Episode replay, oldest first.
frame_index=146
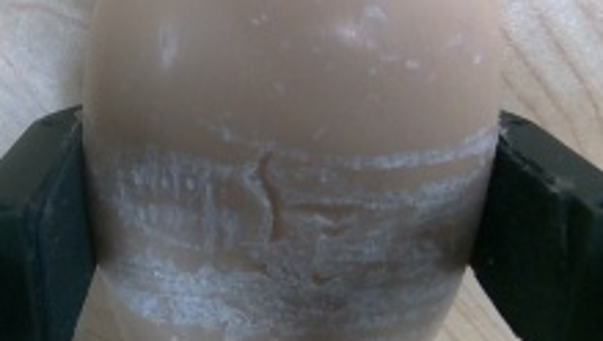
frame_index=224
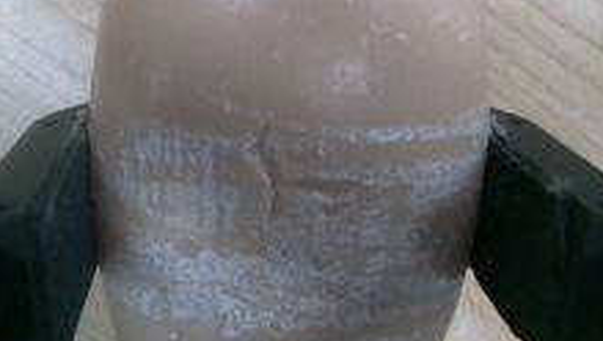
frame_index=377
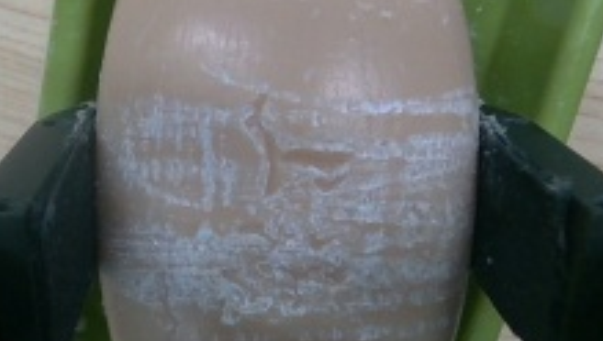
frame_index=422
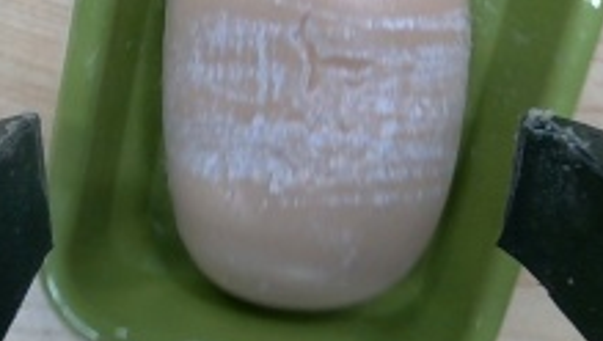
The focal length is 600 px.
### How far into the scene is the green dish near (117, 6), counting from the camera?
The depth is 10.6 cm.

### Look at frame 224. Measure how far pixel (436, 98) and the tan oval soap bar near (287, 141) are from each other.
Just about 2.0 cm.

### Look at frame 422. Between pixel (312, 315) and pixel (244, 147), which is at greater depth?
I'd go with pixel (312, 315).

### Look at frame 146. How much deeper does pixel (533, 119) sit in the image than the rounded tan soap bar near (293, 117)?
The gap is 3.7 cm.

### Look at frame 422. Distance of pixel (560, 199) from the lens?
Estimated at 8.7 cm.

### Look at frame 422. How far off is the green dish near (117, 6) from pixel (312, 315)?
Straight line: 7.5 cm.

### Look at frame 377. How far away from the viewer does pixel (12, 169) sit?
7.2 cm, roughly.

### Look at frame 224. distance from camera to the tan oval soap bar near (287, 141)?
About 7.3 cm from the camera.

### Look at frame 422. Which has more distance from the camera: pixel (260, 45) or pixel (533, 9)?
Pixel (533, 9) is more distant.

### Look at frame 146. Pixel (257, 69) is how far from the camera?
Maybe 6.5 cm.

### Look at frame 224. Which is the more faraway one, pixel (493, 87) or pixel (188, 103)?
Looks like pixel (493, 87).

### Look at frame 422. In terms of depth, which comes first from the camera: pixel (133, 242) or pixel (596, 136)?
Closer: pixel (596, 136)

